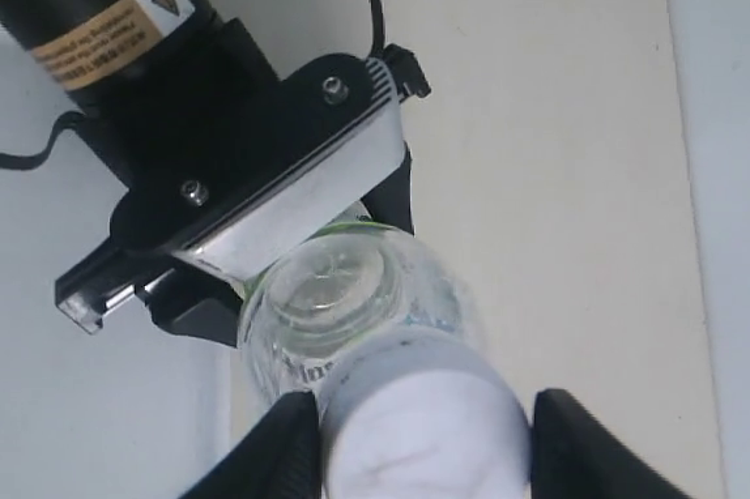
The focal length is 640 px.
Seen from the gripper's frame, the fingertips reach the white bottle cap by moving 0.0 cm to the right, 1.2 cm up and 1.5 cm back.
